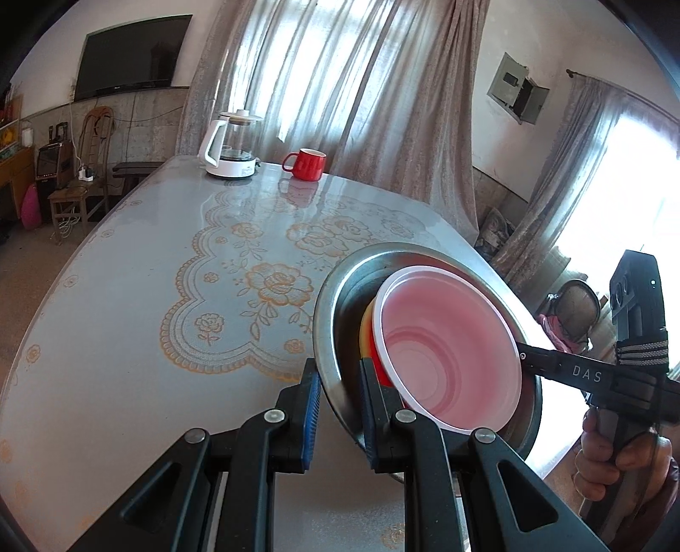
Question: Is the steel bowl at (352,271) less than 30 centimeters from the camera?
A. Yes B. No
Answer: A. Yes

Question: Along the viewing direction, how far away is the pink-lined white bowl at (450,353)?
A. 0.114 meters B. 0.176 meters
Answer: B. 0.176 meters

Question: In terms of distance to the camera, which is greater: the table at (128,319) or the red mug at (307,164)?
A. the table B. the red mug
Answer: B. the red mug

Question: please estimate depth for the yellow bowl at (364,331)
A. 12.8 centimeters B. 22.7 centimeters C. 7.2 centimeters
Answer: A. 12.8 centimeters

